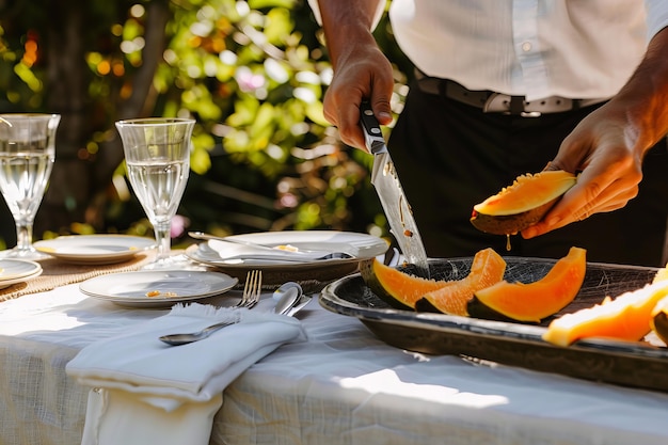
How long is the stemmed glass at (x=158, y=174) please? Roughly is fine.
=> About 0.2m.
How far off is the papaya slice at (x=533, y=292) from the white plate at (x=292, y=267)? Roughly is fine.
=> Close to 0.3m.
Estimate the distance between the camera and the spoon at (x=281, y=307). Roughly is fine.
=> 1.5m, roughly.
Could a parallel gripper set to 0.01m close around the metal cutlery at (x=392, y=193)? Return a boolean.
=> False
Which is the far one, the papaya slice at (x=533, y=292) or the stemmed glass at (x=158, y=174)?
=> The farther one is the stemmed glass.
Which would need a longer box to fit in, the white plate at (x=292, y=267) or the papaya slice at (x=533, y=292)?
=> Larger one: the white plate.
